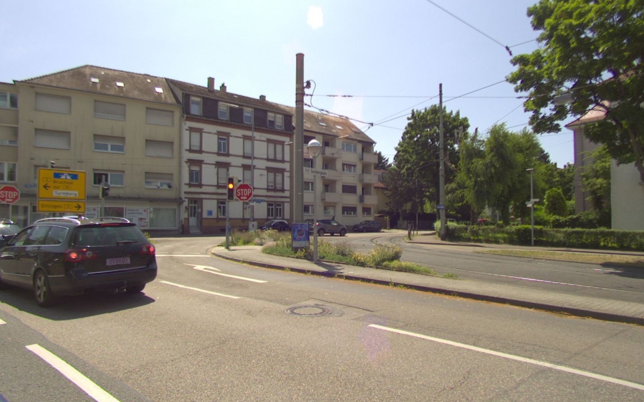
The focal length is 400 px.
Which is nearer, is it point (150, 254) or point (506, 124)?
point (150, 254)

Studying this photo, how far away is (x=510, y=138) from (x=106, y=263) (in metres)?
28.3

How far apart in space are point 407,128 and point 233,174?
19835mm

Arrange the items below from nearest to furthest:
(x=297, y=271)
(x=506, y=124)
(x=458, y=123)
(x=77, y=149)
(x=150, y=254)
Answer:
(x=150, y=254) → (x=297, y=271) → (x=506, y=124) → (x=77, y=149) → (x=458, y=123)

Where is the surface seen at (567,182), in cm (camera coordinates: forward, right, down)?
(6553, 3989, -299)

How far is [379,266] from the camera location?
1108 centimetres

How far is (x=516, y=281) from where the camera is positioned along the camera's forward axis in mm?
10379

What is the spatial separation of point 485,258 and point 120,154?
31.9 m

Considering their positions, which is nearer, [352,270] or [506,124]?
[352,270]

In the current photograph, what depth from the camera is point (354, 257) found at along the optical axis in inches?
488

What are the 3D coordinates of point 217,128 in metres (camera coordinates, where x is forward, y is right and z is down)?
(40.89, -10.78, -7.30)

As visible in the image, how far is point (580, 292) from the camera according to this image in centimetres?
877

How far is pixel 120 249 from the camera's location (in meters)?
6.84

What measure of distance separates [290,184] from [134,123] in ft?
58.0

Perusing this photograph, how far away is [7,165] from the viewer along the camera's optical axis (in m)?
31.9

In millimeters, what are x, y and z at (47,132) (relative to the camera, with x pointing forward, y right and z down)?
(32922, -23026, -5577)

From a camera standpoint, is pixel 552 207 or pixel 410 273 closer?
pixel 410 273

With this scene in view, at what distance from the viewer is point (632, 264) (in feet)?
45.5

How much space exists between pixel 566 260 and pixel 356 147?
39485mm

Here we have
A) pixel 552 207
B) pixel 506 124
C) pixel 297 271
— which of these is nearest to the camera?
pixel 297 271

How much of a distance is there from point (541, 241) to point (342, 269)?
1845 centimetres

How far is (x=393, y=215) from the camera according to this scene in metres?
65.3

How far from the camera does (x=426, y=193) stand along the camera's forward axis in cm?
6367
